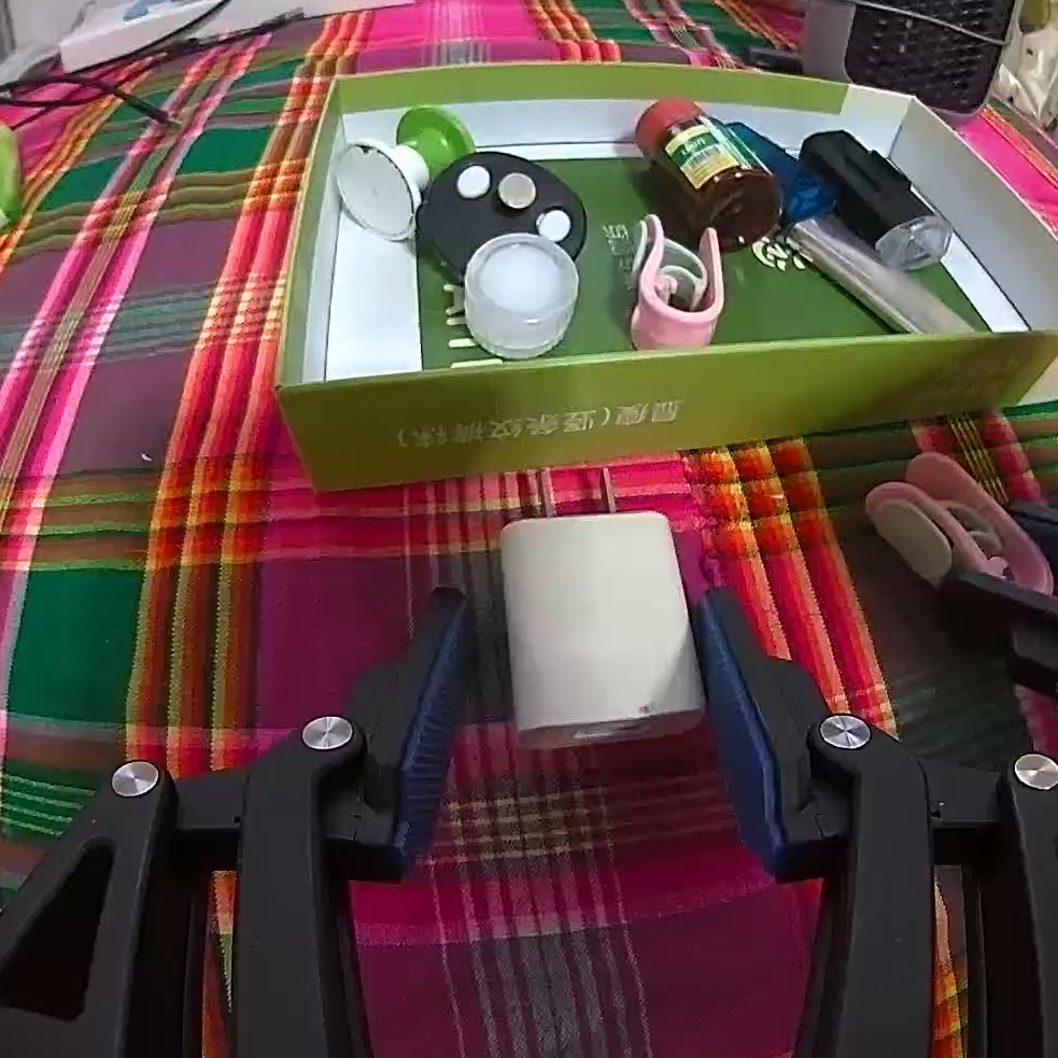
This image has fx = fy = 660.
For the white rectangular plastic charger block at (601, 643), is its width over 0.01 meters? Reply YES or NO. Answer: YES
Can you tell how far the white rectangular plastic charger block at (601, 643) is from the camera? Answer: ~4.2 inches
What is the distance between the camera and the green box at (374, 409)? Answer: ~4.7 inches
